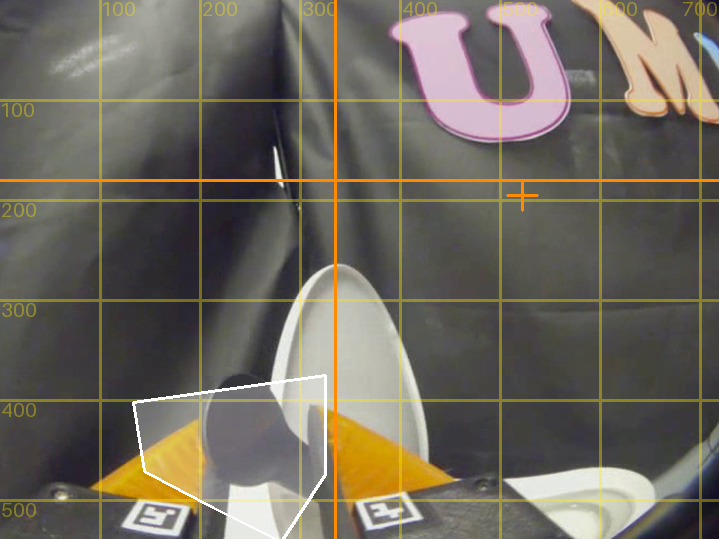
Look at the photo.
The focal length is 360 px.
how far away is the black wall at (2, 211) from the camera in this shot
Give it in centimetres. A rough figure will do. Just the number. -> 16
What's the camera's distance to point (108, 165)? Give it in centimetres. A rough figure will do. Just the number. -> 23
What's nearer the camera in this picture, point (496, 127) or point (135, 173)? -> point (135, 173)
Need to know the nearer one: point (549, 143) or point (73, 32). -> point (73, 32)
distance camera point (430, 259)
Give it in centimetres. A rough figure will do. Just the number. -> 56
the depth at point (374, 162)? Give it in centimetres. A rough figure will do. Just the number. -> 55
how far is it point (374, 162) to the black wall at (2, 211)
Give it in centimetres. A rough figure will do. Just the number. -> 51
